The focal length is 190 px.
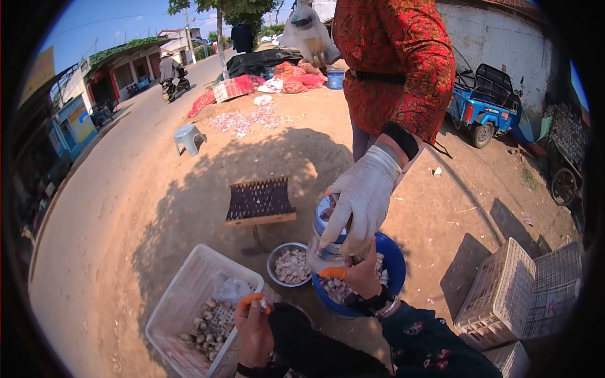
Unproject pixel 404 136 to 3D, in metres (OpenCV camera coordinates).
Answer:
(0.147, -0.075, 0.244)

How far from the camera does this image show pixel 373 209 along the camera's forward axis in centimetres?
23.3

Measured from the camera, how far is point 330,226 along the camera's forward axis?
0.228m

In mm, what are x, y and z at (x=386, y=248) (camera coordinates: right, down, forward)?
(308, 220, 643)

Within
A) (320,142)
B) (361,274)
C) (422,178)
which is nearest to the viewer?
(361,274)

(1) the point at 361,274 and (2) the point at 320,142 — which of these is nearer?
(1) the point at 361,274

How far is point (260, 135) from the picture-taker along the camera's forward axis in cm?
194.5

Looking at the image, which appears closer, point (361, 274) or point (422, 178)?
point (361, 274)

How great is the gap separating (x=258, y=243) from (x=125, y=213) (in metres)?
1.743

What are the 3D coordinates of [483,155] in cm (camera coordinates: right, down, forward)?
(210.9, -38.8, 147.9)

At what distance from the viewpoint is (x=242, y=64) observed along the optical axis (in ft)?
10.157

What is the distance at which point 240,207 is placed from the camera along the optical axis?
0.884m

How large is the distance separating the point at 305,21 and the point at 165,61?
544.3 centimetres

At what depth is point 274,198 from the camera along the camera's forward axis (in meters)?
0.909

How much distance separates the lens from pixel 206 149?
1.918 meters

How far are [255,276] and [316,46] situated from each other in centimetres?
82.7

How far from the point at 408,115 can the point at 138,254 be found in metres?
1.855

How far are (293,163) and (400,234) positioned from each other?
3.218 feet

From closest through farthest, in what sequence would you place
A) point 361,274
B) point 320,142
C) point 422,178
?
1. point 361,274
2. point 422,178
3. point 320,142

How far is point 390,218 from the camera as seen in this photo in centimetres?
115.3

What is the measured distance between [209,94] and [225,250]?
2.898m

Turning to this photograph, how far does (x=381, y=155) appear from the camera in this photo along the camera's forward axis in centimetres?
25.2
